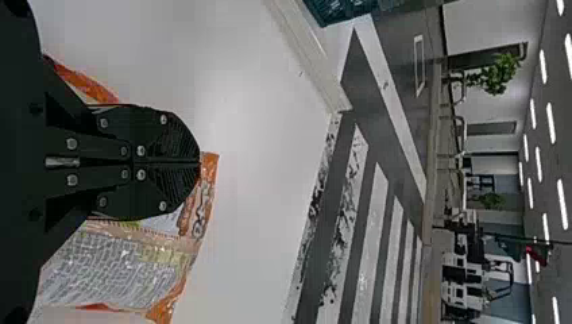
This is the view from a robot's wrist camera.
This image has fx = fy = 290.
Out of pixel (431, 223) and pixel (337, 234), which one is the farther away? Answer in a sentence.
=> As for pixel (431, 223) and pixel (337, 234), the farther away is pixel (431, 223).
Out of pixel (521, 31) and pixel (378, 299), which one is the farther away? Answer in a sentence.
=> As for pixel (521, 31) and pixel (378, 299), the farther away is pixel (521, 31).
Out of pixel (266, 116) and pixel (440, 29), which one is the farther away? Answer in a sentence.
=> As for pixel (266, 116) and pixel (440, 29), the farther away is pixel (440, 29).
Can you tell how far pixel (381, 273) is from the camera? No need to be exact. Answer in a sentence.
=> From the viewpoint of this photo, pixel (381, 273) is 11 ft away.
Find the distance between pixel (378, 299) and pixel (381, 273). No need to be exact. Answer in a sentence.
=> As the crow flies, pixel (378, 299) to pixel (381, 273) is 1 ft.
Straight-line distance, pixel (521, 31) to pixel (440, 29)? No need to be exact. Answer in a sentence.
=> From pixel (521, 31) to pixel (440, 29) it is 7 ft.
